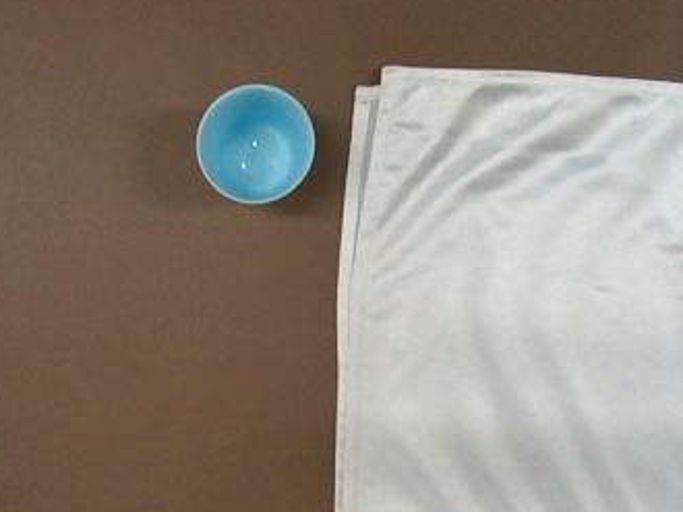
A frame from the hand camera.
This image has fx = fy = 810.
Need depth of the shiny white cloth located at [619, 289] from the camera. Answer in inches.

Measured from the camera, the shiny white cloth located at [619, 289] is 24 in away.

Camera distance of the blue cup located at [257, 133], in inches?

In this image, the depth of the blue cup located at [257, 133] is roughly 23 in.

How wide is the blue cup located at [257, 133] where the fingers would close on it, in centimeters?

The blue cup located at [257, 133] measures 8 cm across.

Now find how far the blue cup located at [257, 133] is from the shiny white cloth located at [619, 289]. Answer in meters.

The shiny white cloth located at [619, 289] and the blue cup located at [257, 133] sit about 0.30 m from each other.

